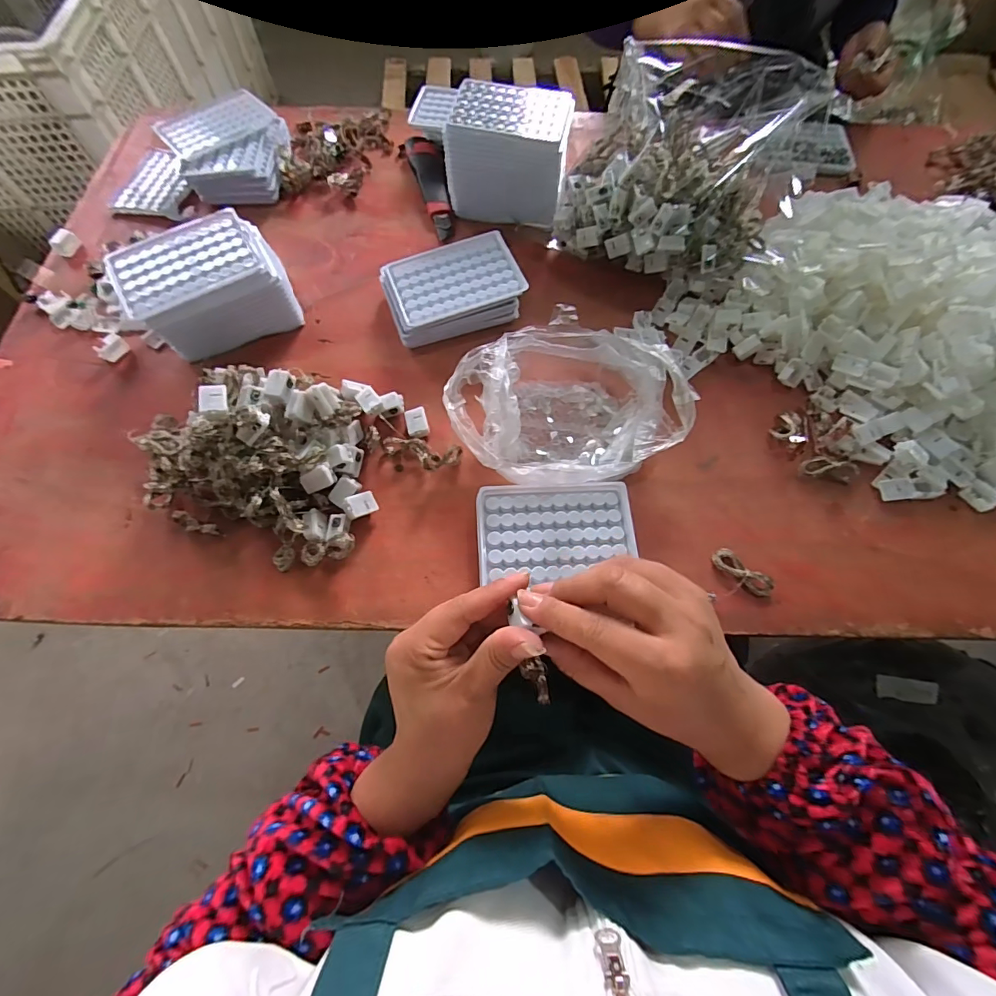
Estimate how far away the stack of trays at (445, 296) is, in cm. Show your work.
Opposite edges: (390, 310), (522, 271)
Physical size ≈ 14.8 cm
Apparent size = √((522 - 390)² + (310 - 271)²) = 138 px
Focal length ≈ 460 px
Depth = focal length · physical size / apparent size = 460 · 14.8 / 138 = 49.3 cm
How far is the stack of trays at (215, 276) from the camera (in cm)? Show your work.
Opposite edges: (128, 318), (280, 259)
Physical size ≈ 16.8 cm
Apparent size = √((280 - 128)² + (318 - 259)²) = 163 px
Depth = focal length · physical size / apparent size = 460 · 16.8 / 163 = 47.4 cm
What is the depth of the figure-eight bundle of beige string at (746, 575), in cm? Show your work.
Opposite edges: (713, 554), (771, 594)
Physical size ≈ 6.1 cm
Apparent size = √((771 - 713)² + (594 - 554)²) = 70 px
Depth = focal length · physical size / apparent size = 460 · 6.1 / 70 = 40.1 cm
